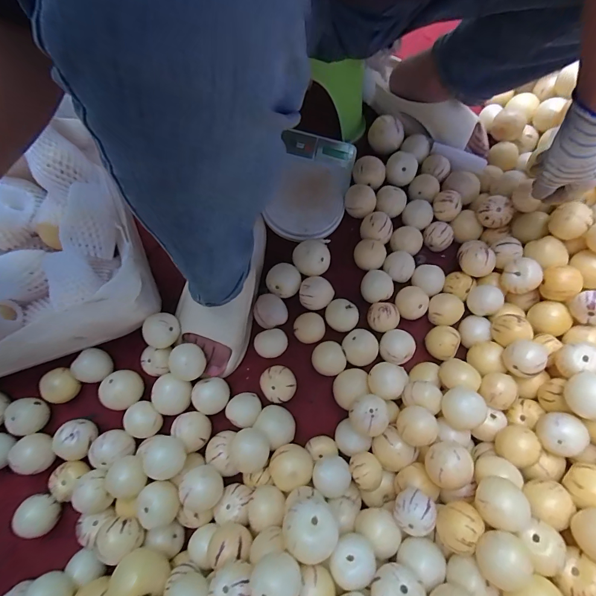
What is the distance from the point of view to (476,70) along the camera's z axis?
20.28 inches

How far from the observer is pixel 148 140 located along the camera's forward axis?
6.70 inches

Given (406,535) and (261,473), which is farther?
(261,473)

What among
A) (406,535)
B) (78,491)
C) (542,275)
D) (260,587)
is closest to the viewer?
(260,587)

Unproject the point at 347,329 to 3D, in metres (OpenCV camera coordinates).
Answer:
(0.082, 0.053, 0.558)

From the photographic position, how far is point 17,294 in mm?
445

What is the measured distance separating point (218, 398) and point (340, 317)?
23.0 centimetres

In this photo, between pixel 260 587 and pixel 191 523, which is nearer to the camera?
pixel 260 587

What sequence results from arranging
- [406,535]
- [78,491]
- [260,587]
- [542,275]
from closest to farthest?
[260,587] < [406,535] < [78,491] < [542,275]

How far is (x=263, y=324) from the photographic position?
553mm

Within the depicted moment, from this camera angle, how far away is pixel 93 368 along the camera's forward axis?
1.693ft

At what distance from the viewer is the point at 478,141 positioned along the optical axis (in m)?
0.674

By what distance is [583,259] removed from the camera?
53.1cm

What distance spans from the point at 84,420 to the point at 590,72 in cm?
75.7

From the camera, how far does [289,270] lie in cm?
57.8

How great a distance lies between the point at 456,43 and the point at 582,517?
66.9cm

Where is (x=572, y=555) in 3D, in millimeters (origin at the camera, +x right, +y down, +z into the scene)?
(310, 291, 364)

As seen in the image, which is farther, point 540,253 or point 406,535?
point 540,253

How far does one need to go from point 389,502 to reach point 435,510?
0.292ft

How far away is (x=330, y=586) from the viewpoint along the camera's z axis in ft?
1.189

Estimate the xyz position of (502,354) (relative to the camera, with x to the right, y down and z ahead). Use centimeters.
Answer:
(30.6, 8.5, 49.7)

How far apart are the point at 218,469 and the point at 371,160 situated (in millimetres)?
571

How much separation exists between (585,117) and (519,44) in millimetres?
173
